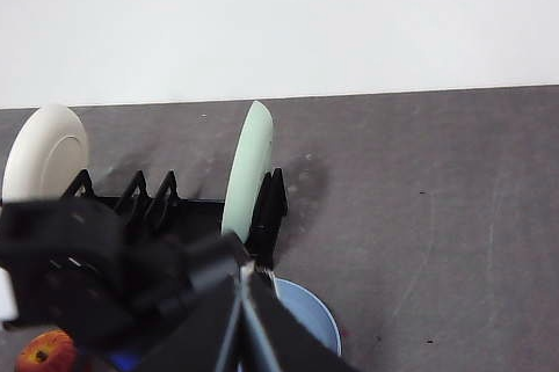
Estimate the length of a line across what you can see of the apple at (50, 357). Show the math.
Real size ~ 6.4 cm
Endpoints: (17, 357), (79, 357)
Size in the image = 79 - 17 = 62 px
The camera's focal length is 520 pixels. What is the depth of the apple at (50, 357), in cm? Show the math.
Depth = focal length * real size / size in the image = 520 * 6.4 / 62 = 53.7 cm
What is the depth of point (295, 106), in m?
0.960
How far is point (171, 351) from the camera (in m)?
0.089
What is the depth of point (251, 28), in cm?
91.4
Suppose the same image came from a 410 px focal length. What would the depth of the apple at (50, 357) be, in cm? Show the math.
Depth = focal length * real size / size in the image = 410 * 6.4 / 62 = 42.3 cm
